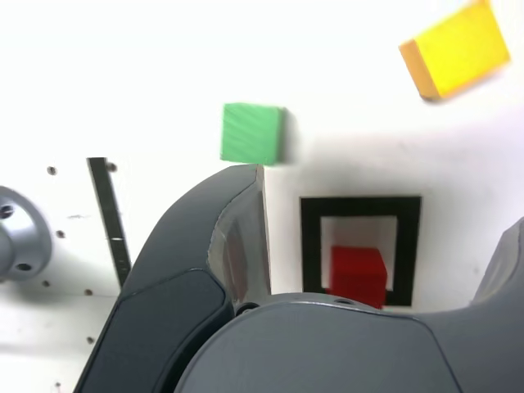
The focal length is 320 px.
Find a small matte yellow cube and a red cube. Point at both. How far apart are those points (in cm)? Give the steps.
Small matte yellow cube: pixel (457, 52), depth ≈ 18.4 cm
Red cube: pixel (359, 274), depth ≈ 23.7 cm
Gap in the image plane ≈ 14.7 cm
Depth gap = 23.7 − 18.4 = 5.3 cm
Distance = √(gap in the image plane² + depth gap²) = √(14.7² + 5.3²) = 15.6 cm
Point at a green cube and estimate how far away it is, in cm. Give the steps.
Position in the image: (251, 127)
Opposite edges: (223, 131), (280, 136)
Apparent span = √((280 − 223)² + (136 − 131)²) = 57 px
Real span ≈ 3.9 cm
Depth = focal length × real span ÷ apparent span = 320 × 3.9 ÷ 57 = 21.9 cm
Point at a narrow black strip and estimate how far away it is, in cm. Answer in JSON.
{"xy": [101, 176], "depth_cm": 29.3}
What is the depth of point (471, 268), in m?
0.26
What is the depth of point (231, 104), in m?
0.21
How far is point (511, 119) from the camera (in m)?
0.23
